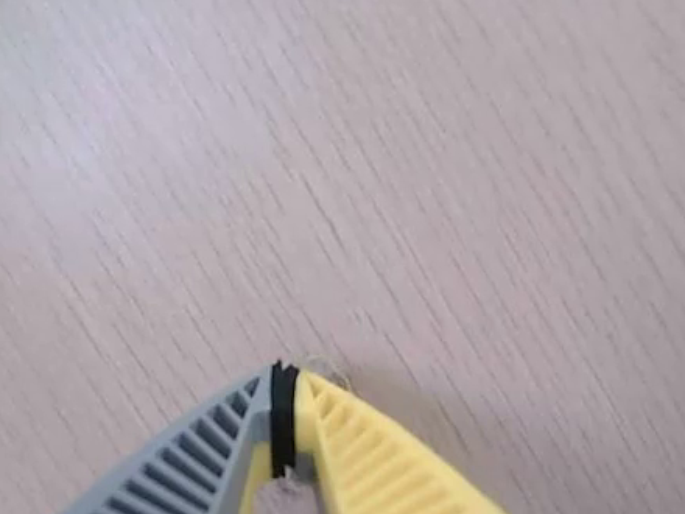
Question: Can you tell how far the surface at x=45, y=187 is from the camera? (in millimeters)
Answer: Roughly 138 mm

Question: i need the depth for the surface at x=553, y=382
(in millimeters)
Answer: Roughly 132 mm

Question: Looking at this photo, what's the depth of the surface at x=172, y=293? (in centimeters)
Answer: Roughly 14 cm

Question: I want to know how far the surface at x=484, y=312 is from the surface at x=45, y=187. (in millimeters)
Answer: Roughly 88 mm

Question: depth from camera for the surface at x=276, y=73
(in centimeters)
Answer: Roughly 13 cm

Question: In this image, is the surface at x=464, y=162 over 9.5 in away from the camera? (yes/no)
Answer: No

